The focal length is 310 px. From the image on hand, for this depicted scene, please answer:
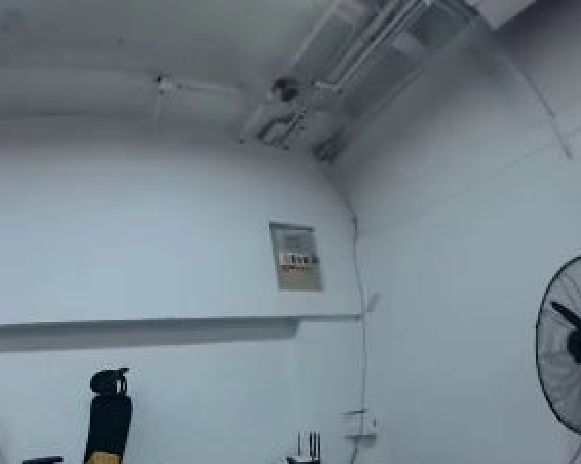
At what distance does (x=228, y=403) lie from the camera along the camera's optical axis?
6.136 ft

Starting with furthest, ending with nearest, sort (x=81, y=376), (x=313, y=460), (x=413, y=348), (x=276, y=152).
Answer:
(x=276, y=152) > (x=413, y=348) > (x=313, y=460) > (x=81, y=376)

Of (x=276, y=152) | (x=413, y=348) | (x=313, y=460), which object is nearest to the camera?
(x=313, y=460)

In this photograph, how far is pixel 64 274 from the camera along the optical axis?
1.535 meters

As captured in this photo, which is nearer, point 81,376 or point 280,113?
point 81,376

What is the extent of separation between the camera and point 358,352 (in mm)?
2560

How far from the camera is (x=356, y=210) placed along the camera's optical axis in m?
2.990

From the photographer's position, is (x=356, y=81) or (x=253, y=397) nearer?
(x=253, y=397)

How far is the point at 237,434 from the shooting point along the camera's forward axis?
5.932 feet

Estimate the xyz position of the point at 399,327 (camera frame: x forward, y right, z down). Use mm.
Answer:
(2450, 867, 679)

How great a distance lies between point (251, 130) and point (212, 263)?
1270 millimetres

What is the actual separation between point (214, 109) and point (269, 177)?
69.6 centimetres

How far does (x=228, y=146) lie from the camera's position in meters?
2.660

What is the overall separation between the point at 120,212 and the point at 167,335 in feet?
2.959

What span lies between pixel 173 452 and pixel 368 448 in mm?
1618

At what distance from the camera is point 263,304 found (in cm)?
221.2

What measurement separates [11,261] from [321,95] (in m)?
2.554

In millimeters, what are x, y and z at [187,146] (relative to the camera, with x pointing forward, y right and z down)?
(2442, -750, -696)

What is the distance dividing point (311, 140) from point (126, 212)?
1842 millimetres

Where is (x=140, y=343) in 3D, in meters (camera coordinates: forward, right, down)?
(1.712, -0.922, 0.679)

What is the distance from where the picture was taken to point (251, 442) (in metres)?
1.839

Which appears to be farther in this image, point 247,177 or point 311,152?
point 311,152

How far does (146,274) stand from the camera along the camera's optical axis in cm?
182.9
